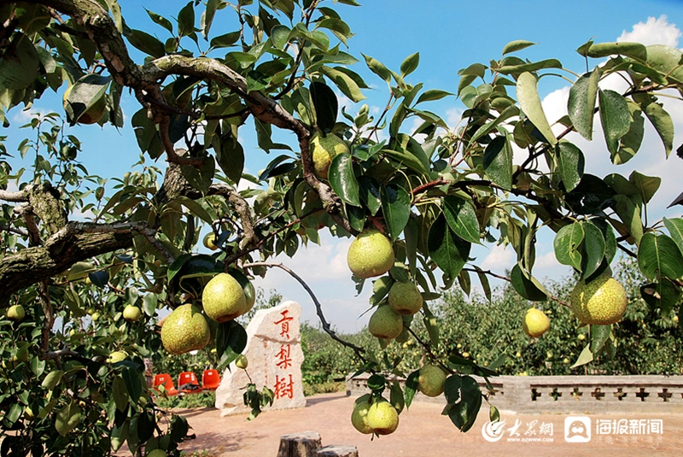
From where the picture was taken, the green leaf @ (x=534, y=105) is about 856 millimeters away.
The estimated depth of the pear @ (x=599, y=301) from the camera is 981 millimeters.
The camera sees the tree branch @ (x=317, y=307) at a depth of 1189 millimeters.
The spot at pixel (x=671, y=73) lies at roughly 870 millimeters from the camera.
